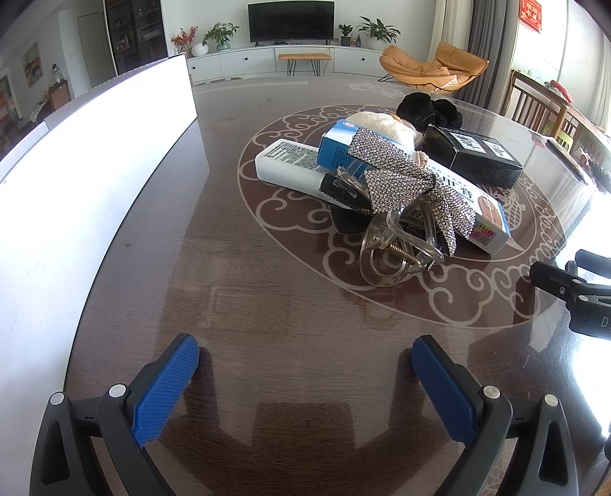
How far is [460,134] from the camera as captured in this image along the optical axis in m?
0.20

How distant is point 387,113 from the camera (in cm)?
30.5

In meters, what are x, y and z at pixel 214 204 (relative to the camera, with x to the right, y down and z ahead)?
(-0.067, -0.033, 0.175)

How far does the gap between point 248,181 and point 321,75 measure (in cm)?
269.1

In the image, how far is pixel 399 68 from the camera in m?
1.45

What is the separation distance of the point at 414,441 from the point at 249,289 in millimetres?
113

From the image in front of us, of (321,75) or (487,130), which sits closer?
(487,130)

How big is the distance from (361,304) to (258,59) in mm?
2841

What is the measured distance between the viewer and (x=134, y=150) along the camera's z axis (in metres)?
0.17

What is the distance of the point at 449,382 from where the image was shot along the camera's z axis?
69 millimetres

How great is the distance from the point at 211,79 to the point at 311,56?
3.714 feet

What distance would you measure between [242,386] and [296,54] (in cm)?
268.7

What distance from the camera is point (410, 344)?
0.11m

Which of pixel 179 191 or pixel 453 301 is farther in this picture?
pixel 179 191

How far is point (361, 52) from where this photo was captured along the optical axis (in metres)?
1.98

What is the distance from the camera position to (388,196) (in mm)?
108

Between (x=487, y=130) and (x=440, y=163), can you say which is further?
(x=487, y=130)

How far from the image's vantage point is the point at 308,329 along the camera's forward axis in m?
0.12

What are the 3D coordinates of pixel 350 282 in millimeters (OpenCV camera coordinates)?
(24, 19, 134)

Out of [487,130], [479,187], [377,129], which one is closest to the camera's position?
[377,129]

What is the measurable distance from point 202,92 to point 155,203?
1.175 ft

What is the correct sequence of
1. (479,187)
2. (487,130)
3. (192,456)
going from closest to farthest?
(192,456) → (479,187) → (487,130)

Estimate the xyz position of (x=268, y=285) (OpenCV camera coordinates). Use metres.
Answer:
(-0.020, 0.020, 0.133)
